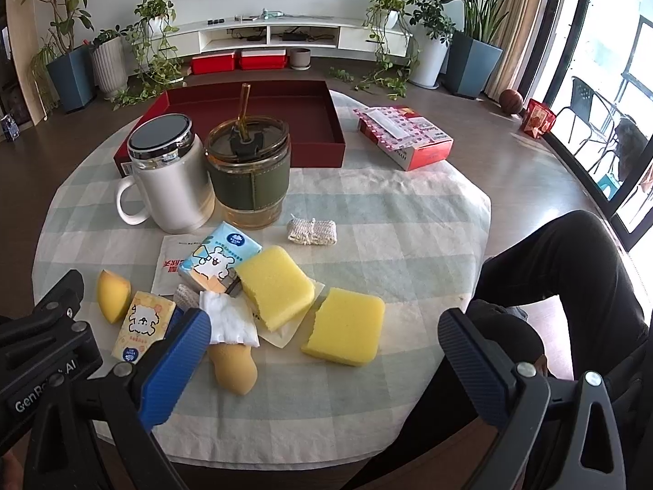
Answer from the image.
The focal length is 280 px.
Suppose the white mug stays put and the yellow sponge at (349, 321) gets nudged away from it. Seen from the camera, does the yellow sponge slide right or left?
right
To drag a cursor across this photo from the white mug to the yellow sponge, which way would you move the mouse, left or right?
right
